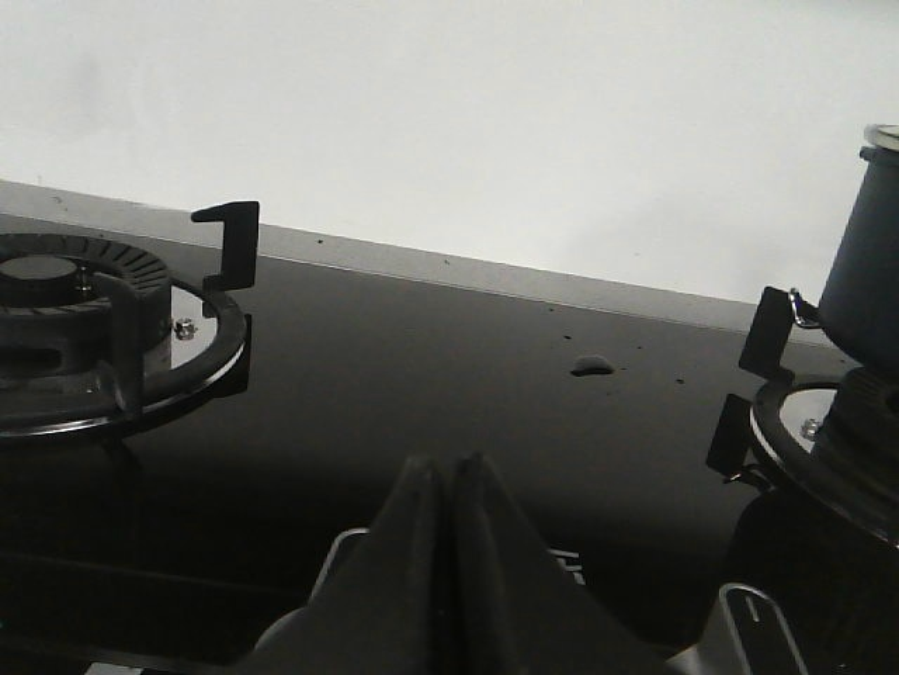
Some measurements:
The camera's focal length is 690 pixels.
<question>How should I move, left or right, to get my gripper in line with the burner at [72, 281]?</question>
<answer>left</answer>
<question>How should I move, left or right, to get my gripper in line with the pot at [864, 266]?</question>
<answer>right</answer>
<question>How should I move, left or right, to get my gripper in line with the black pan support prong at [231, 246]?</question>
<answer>left</answer>
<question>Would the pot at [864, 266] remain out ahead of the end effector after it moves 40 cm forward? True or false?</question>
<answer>false</answer>
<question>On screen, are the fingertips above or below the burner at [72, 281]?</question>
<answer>below</answer>
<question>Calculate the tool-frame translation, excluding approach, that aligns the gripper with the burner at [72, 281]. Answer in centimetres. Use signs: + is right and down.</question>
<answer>(-16.9, 2.8)</answer>
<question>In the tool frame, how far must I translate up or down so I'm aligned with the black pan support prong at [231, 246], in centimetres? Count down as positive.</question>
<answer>3.0</answer>
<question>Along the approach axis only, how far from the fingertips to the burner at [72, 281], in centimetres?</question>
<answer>20.7</answer>
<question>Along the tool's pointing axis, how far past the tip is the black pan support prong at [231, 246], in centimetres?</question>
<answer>27.6</answer>
